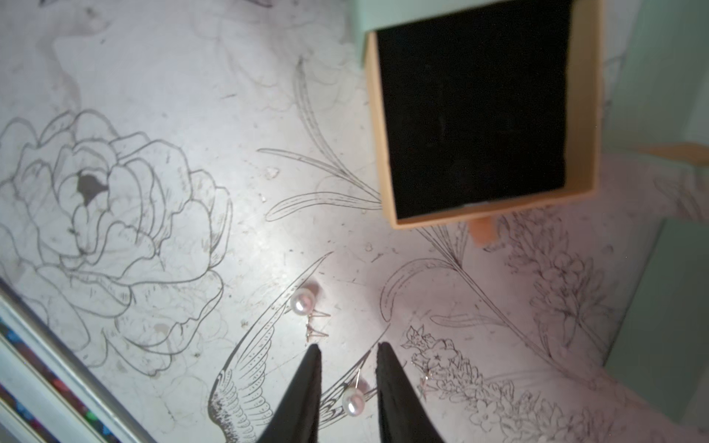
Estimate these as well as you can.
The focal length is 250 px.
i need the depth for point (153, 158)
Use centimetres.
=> 12.9 cm.
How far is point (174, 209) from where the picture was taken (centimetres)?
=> 13.3 cm.
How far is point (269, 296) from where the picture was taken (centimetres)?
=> 14.2 cm.
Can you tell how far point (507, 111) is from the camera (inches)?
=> 4.3 in.
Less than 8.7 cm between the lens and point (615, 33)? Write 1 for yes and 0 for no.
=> 0
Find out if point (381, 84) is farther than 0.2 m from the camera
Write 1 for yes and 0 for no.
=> 0
